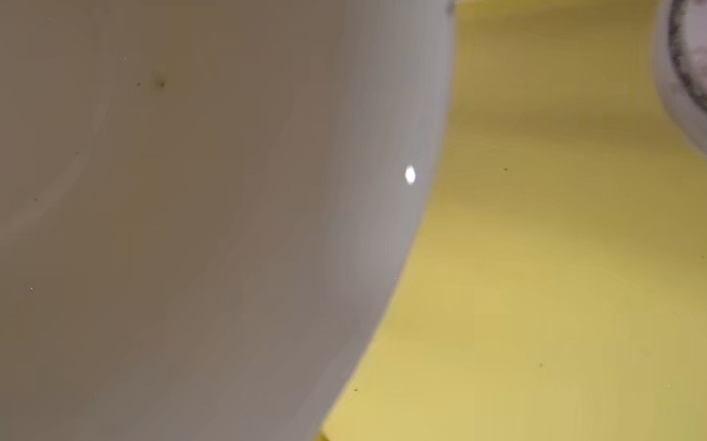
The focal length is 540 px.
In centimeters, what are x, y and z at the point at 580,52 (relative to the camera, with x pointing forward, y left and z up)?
(30.3, -10.2, 7.8)

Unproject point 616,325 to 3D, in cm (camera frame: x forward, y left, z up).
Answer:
(27.1, -9.7, -3.7)

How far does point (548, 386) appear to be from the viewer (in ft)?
0.93

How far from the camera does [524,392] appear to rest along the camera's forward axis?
0.29 metres

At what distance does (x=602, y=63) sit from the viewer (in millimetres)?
295

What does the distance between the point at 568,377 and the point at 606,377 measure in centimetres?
1.4

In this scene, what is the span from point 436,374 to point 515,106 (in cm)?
13.7

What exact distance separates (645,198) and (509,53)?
0.327ft

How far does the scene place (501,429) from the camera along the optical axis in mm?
293

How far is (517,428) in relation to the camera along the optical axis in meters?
0.29

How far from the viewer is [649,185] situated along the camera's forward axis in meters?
0.27

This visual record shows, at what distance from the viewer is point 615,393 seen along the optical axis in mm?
267

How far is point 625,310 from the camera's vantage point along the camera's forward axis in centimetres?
27.0

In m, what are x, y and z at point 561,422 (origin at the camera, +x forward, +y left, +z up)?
(0.277, -0.078, -0.077)

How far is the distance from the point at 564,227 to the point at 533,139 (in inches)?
1.76

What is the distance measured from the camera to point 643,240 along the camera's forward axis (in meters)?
0.27
